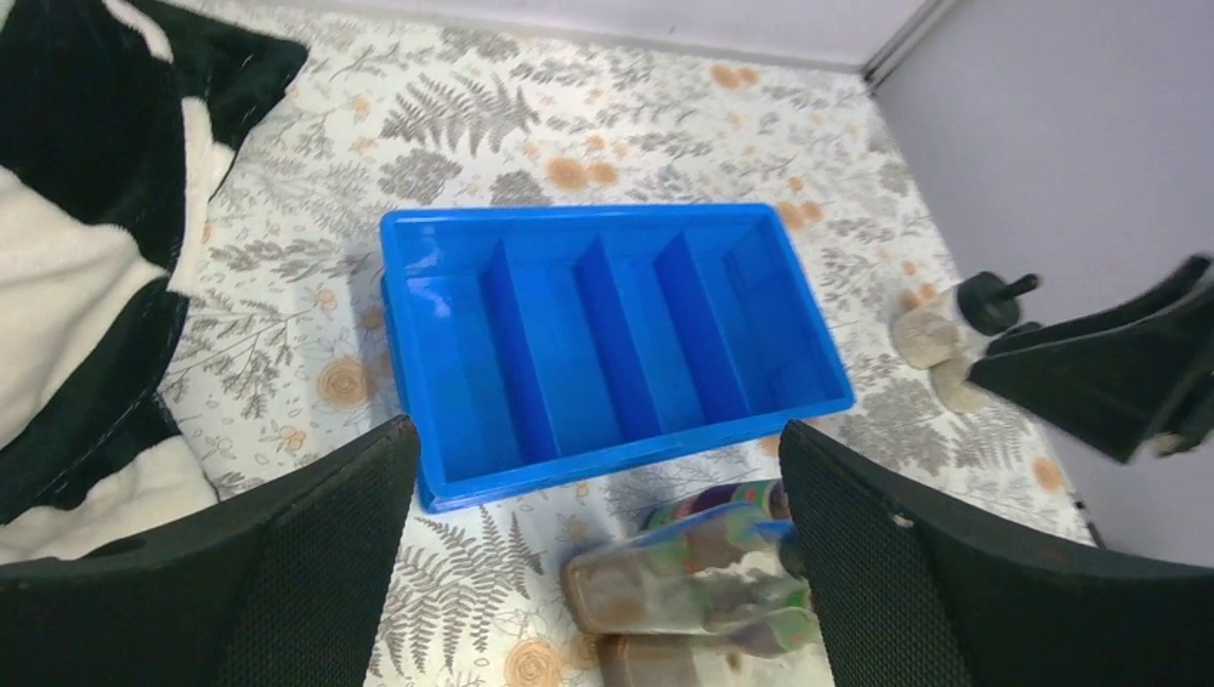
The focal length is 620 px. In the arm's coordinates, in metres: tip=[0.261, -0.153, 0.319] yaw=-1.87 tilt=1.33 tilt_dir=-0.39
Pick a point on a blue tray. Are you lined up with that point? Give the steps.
Blue tray: at (609, 335)
Where the gripper would land, going straight down: (438, 563)
Error right in the image ≈ 0.114 m
Error up in the image ≈ 0.182 m
Image right, in the arm's axes = (cos(yaw), sin(yaw)) = (cos(-1.87), sin(-1.87)) = (-0.295, -0.956)
Image up, in the arm's axes = (-sin(yaw), cos(yaw)) = (0.956, -0.295)
Move = error right × image right + error up × image up = 0.114 × (-0.295, -0.956) + 0.182 × (0.956, -0.295) = (0.140, -0.163) m
New position = tip + move = (0.261, -0.153) + (0.140, -0.163) = (0.401, -0.316) m
Distance to move = √(0.140² + (-0.163)²) = 0.215 m
Lined up (within 0.02 m)? 0.215 ≥ 0.02, so no
